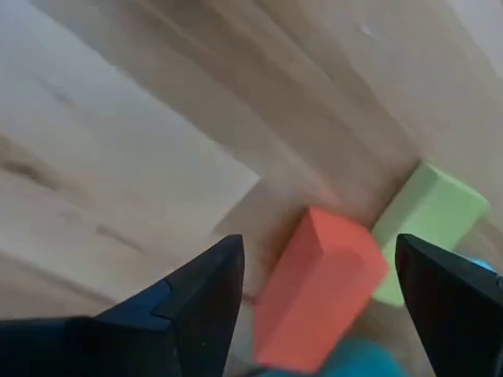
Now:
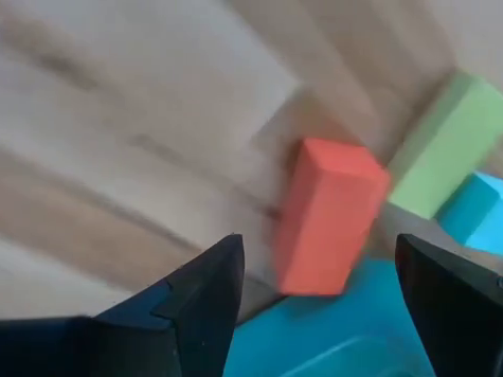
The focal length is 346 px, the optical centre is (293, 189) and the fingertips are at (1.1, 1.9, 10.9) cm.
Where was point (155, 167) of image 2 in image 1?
[120, 255]
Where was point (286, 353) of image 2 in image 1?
out of view
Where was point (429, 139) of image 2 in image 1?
[400, 224]
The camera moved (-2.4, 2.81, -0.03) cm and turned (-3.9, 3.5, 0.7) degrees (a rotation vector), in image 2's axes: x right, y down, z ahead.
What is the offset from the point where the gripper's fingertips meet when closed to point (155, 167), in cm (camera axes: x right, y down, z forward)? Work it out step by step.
Same point in image 1: (120, 255)
Lens distortion: small
Corrected for the turn = (120, 255) rotated by (3.9, -3.5, -0.7) degrees = (96, 235)
Disparity in y = 235 - 167 = 68 px
Pixels from centre = 235 - 189 = 46 px
Depth = (focal length * move down - pixels from centre * move ahead) / disparity = (346 * 2.81 - 46 * (-0.03)) / 68 = (972.26 - (-1.38)) / 68 = 973.64 / 68 = 14.3 cm
Right of the camera = (x - centre x) * depth / focal length = (155 - 293) * 14.3 / 346 = -5.7 cm
Down from the camera = (y - centre y) * depth / focal length = (167 - 189) * 14.3 / 346 = -0.9 cm
Offset = (right, down, depth) - fingertips = (-5.7, -0.9, 14.3) - (1.1, 1.9, 10.9) = (-6.8, -2.8, 3.4) cm
Between the fingers? no
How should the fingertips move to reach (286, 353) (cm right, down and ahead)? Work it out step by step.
Same point in image 1: out of view, so can't triangulate
Estimated depth ≈ 15.6 cm
Right of the camera = (x - centre x) * depth / focal length = (286 - 293) * 15.6 / 346 = -0.3 cm
Down from the camera = (y - centre y) * depth / focal length = (353 - 189) * 15.6 / 346 = 7.4 cm
Offset = (right, down, depth) - fingertips = (-0.3, 7.4, 15.6) - (1.1, 1.9, 10.9) = (-1.4, 5.5, 4.7) cm
Between the fingers? no
